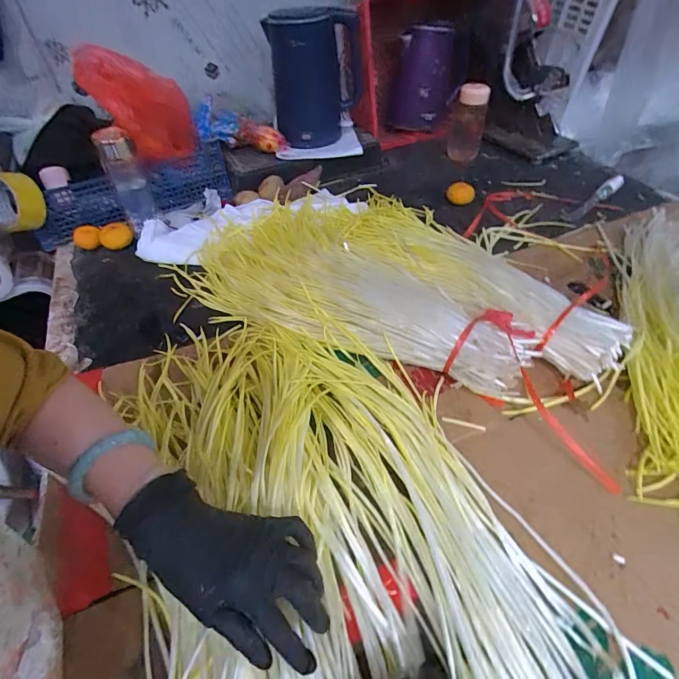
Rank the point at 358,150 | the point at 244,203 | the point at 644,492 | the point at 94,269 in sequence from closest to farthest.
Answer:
the point at 644,492, the point at 94,269, the point at 244,203, the point at 358,150

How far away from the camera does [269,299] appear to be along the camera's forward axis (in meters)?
0.584

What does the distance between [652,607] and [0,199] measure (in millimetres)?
1051

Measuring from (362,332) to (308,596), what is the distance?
0.309 m

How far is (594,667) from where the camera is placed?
311 mm

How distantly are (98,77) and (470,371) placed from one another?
71.5cm

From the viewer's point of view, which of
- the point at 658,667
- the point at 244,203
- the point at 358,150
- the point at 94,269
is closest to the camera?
the point at 658,667

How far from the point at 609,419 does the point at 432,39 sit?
0.942 meters

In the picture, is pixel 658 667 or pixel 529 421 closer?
pixel 658 667

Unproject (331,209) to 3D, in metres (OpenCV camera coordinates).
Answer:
(-0.016, -0.268, 0.798)

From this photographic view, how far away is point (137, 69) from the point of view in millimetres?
612

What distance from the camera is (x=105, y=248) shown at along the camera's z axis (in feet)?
2.451

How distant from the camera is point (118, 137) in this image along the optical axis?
25.77 inches

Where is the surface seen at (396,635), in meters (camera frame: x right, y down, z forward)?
(0.049, 0.254, 0.334)

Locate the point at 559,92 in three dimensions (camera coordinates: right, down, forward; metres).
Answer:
(0.500, -0.562, 0.884)

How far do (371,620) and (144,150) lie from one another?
0.848m

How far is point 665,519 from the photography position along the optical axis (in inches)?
14.98

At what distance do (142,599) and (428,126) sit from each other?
3.652ft

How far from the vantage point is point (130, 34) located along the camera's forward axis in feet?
3.002

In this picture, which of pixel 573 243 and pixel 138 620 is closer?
pixel 138 620

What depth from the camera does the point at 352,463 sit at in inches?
17.38

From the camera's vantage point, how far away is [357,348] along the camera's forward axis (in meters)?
0.522
